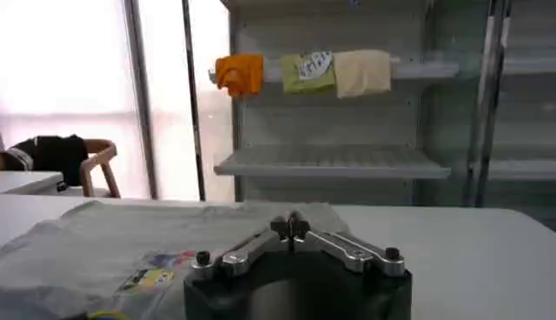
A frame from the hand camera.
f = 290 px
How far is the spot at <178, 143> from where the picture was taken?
185.4 cm or so.

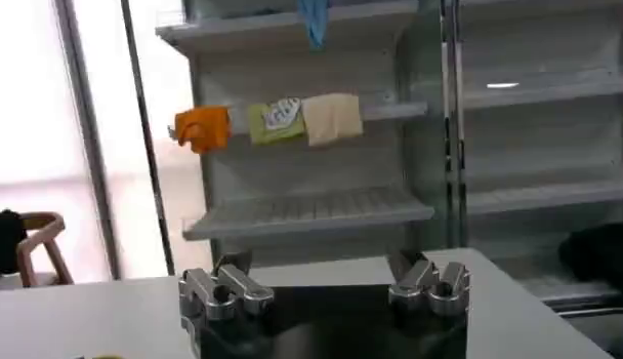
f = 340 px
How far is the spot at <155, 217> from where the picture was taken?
186.8 cm or so.

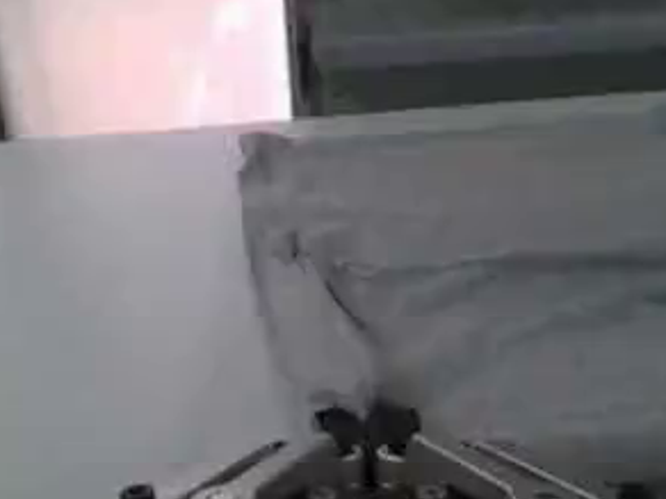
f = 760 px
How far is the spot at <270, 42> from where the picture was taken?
160.3 cm or so.

